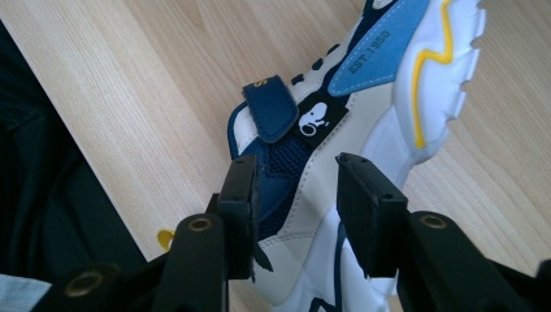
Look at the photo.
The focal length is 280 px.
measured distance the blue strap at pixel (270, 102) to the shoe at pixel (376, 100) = 48 mm
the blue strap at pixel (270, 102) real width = 20 mm
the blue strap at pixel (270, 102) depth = 135 mm
